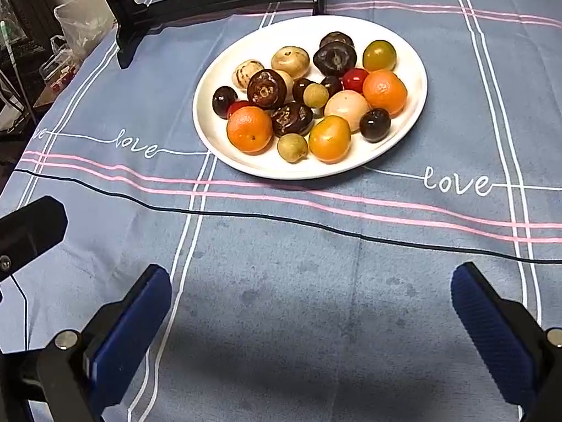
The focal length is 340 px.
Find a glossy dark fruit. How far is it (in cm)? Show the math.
Location: (266, 90)
Edge pixels: (267, 69), (267, 109)
Apparent size = 109 − 69 = 40 px
Physical size ≈ 4.2 cm
Depth = focal length × physical size / apparent size = 340 × 4.2 / 40 = 35.7 cm
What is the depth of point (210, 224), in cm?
31.4
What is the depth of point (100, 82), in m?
0.479
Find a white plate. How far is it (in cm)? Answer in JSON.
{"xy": [303, 32], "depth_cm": 42.4}
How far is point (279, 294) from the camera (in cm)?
26.9
